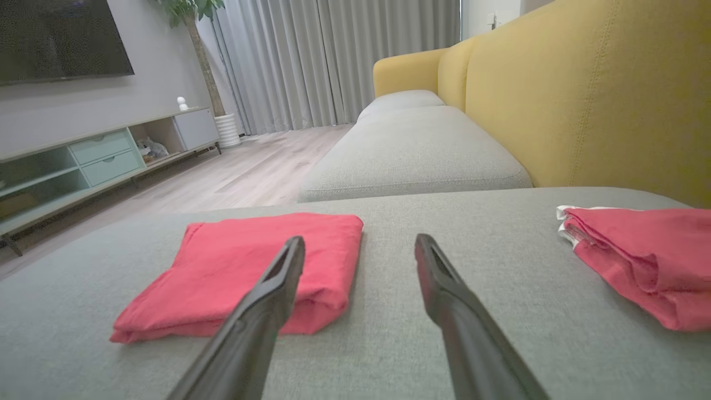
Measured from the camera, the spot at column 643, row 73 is 40.1 centimeters away.
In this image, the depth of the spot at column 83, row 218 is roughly 175.1 centimeters.
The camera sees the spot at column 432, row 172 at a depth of 60.6 centimeters.
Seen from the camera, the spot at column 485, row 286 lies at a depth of 23.7 centimeters.
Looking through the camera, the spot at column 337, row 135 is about 291.7 centimeters away.
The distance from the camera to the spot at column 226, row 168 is 238.5 centimeters.
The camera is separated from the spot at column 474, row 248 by 28.5 centimeters.
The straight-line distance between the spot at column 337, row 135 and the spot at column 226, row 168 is 116.2 centimeters.
